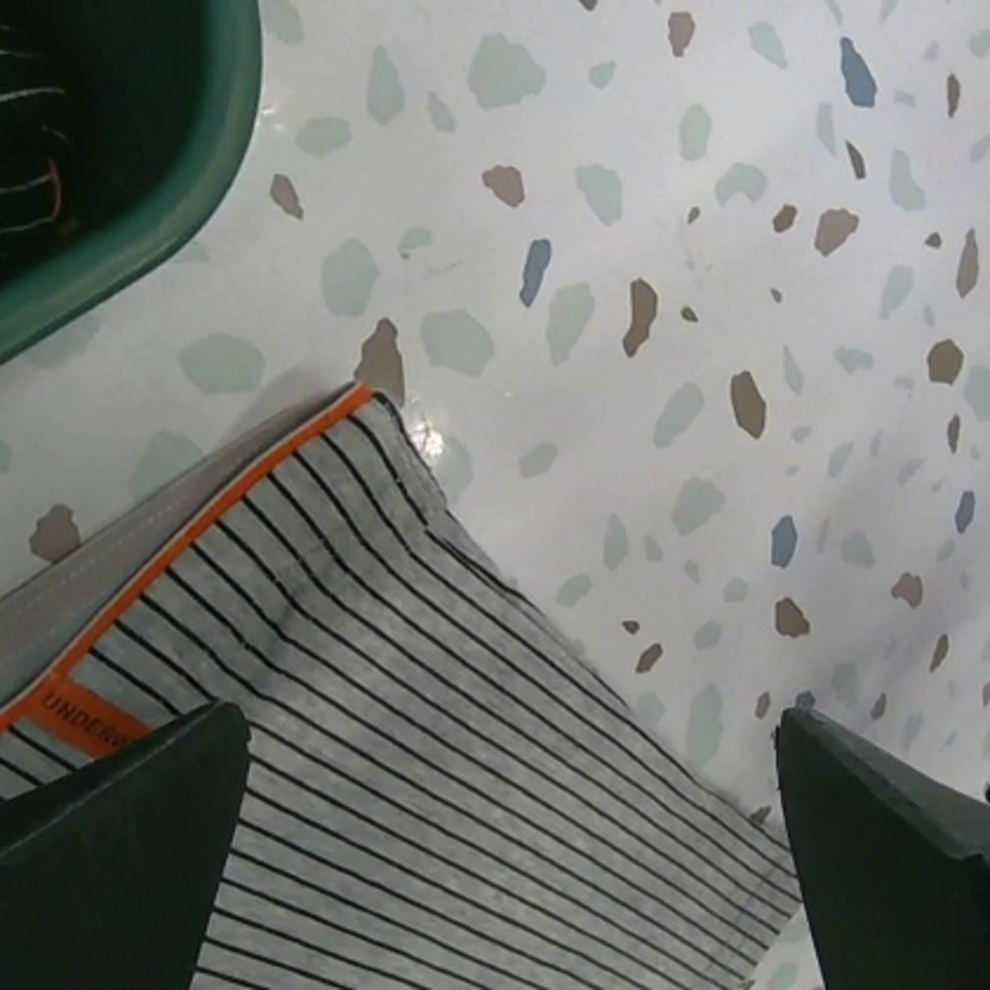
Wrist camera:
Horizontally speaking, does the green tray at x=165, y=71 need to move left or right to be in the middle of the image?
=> right
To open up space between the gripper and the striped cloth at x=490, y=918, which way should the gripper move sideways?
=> right
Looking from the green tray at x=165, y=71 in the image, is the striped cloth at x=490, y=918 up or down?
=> down
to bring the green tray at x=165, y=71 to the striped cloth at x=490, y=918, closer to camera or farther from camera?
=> farther
